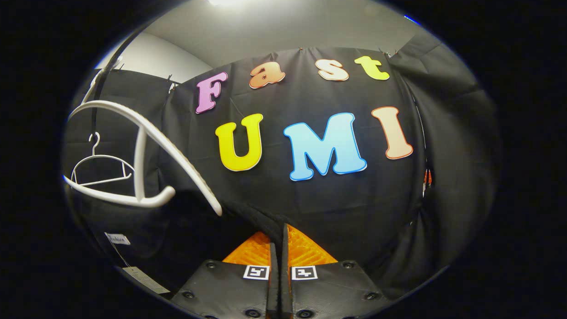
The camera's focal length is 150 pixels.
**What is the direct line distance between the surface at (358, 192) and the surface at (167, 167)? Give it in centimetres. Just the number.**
107

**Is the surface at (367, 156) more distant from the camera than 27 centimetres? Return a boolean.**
true

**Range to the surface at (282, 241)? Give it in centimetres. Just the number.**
10

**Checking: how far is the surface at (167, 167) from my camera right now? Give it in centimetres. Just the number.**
71

